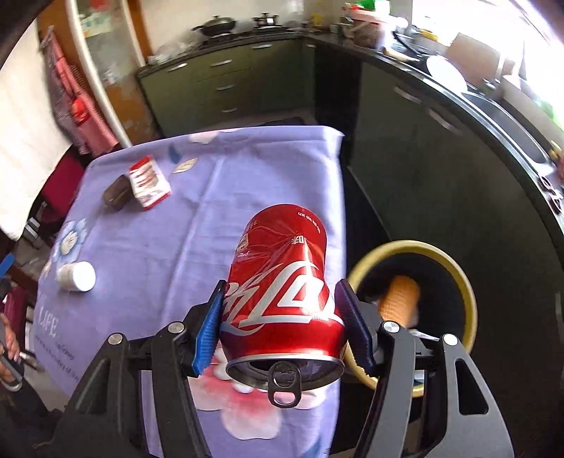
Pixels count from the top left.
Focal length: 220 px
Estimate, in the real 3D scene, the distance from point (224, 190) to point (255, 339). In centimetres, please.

About 28 cm, straight-line.

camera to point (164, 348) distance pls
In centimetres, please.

Point (164, 348) sits about 6 cm away.

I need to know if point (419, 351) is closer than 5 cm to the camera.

No.

